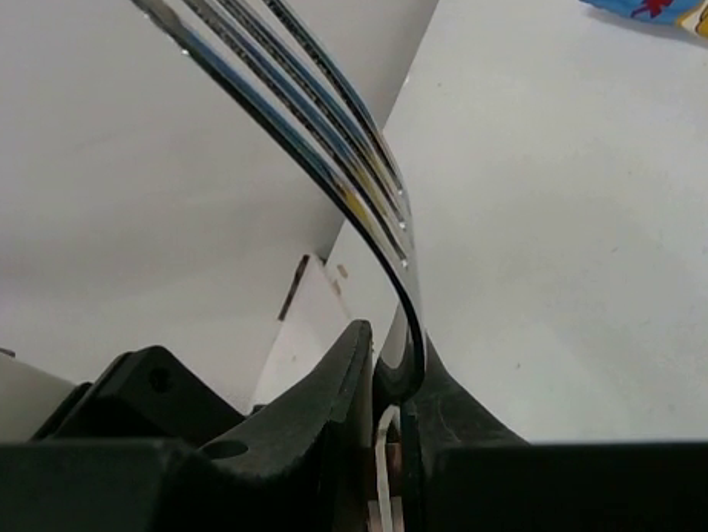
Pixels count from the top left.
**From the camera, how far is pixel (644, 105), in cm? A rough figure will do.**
33 cm

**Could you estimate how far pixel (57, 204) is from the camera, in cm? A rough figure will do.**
62 cm

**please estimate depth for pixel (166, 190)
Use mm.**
642 mm

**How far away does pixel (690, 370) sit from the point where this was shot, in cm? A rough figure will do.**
28 cm

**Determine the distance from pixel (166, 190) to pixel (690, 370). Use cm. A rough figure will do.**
52 cm

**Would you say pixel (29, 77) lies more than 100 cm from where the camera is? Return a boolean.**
false

